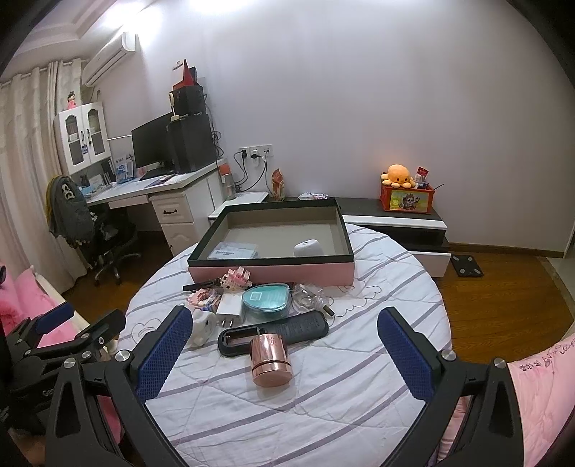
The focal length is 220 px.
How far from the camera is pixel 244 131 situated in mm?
1395

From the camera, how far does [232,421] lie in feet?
0.605

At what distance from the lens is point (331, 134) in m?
1.281

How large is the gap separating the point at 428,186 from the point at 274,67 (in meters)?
1.257

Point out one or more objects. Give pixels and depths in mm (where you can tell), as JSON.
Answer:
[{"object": "orange box", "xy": [406, 199], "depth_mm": 1173}, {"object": "white charger", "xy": [230, 305], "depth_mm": 321}, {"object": "rose-gold cylinder", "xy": [270, 359], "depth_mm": 218}, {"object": "clear dental flosser case", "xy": [235, 250]}, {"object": "teal case", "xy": [265, 299], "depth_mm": 315}, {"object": "black remote", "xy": [287, 330], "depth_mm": 282}]

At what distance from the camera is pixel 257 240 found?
501 mm

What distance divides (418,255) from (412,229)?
16.1cm

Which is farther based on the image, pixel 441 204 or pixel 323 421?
pixel 441 204

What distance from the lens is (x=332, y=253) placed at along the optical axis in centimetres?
42.7

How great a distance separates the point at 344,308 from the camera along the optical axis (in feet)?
1.031

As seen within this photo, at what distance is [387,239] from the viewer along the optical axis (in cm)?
44.6

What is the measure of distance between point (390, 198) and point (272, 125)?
89.8 cm

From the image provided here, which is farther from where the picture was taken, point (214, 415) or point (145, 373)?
point (214, 415)

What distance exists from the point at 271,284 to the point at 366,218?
100.4cm

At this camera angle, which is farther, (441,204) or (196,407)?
(441,204)

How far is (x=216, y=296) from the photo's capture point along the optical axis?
337mm

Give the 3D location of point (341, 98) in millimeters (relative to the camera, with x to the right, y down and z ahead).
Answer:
(362, -930, 1132)

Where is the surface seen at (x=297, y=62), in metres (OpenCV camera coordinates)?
(0.090, -1.172, 1.048)
